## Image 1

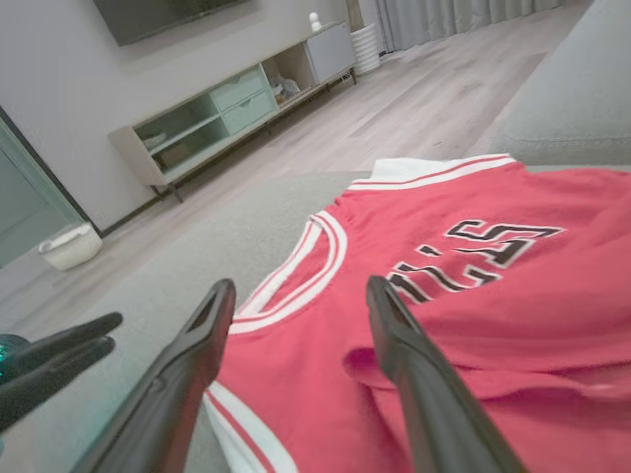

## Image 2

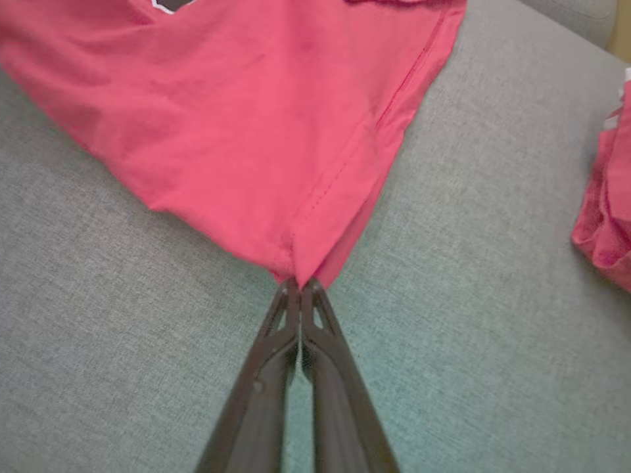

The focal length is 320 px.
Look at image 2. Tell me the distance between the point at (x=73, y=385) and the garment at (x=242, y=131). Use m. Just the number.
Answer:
0.13
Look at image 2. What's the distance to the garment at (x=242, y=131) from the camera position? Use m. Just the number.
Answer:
0.15
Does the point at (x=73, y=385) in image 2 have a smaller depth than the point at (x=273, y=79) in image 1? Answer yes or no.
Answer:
yes
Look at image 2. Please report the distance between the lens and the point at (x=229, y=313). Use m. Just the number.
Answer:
0.13
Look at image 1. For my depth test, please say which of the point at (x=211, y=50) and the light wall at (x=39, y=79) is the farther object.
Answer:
point at (x=211, y=50)
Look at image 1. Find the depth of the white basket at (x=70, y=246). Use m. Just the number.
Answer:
1.65
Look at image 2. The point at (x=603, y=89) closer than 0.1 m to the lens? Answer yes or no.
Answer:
no
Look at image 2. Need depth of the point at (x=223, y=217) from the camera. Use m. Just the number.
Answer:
0.13
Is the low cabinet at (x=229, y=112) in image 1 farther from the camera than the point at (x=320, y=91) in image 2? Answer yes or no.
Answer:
yes
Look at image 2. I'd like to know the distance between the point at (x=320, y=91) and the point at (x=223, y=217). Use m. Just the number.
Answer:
0.08
